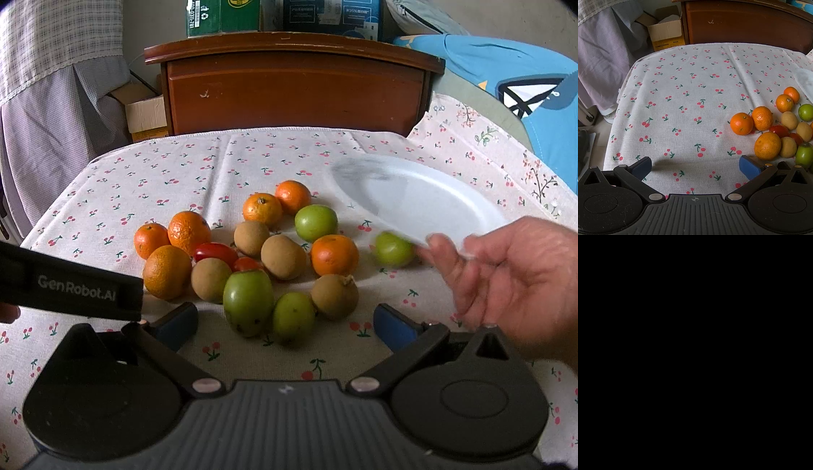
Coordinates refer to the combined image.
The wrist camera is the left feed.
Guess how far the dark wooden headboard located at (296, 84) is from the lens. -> 374 millimetres
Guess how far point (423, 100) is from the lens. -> 392 millimetres
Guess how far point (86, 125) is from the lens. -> 419 millimetres
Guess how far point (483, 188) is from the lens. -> 286 millimetres
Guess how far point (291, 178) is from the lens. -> 295 millimetres
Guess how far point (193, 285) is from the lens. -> 153 millimetres
